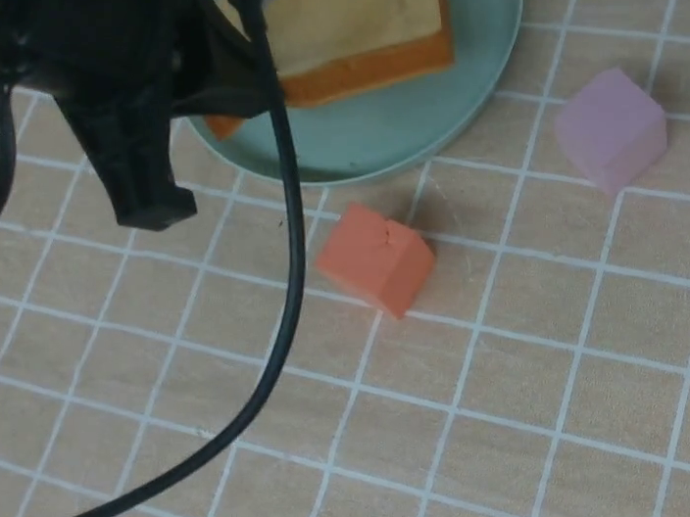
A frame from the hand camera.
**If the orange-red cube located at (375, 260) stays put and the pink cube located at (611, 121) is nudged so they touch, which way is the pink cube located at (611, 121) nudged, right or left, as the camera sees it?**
left

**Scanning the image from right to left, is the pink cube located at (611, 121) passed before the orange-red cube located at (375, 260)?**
yes

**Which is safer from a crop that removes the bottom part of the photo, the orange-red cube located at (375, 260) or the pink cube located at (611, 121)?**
the pink cube

